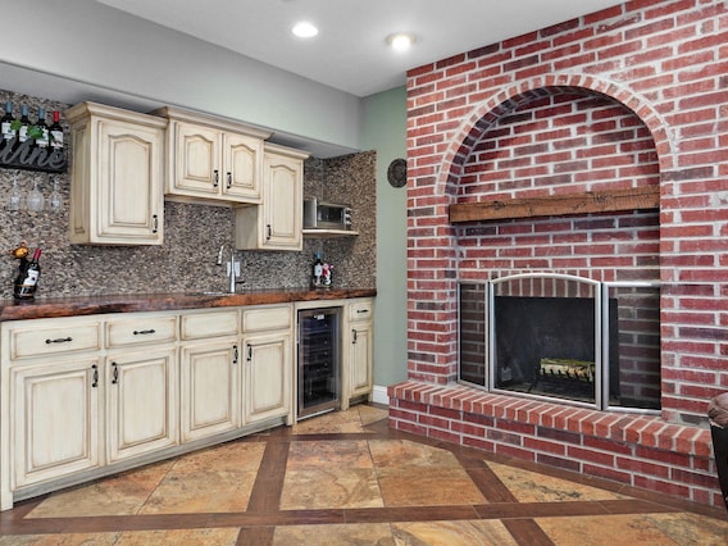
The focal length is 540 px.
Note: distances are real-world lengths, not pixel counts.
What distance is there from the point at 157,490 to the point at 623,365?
256 cm

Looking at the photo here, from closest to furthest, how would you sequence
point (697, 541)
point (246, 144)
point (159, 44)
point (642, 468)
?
point (697, 541), point (642, 468), point (159, 44), point (246, 144)

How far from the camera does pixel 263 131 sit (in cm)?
381

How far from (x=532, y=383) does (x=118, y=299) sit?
99.5 inches

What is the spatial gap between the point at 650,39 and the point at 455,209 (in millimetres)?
1437

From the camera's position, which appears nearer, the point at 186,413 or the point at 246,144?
the point at 186,413

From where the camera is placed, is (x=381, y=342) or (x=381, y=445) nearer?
(x=381, y=445)

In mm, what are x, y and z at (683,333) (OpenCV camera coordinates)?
(1610, 307, 2715)

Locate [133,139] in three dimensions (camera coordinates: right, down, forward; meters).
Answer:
(-1.39, -0.81, 3.22)

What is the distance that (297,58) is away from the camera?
363 cm

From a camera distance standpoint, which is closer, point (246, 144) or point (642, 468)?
point (642, 468)

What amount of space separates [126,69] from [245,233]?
1.42 metres

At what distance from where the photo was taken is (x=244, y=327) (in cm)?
340

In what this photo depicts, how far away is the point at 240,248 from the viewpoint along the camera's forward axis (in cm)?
412

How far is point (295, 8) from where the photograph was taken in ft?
9.64

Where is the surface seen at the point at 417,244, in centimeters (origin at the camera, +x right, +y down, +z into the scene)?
(38, -20, 380)

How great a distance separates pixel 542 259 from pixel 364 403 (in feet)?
6.13

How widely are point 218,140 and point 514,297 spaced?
219cm

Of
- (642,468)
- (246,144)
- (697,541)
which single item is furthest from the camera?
(246,144)

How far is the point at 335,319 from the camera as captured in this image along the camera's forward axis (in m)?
4.07

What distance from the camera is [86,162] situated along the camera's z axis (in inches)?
121

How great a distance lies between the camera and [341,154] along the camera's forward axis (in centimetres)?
463

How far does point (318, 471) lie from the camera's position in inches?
114
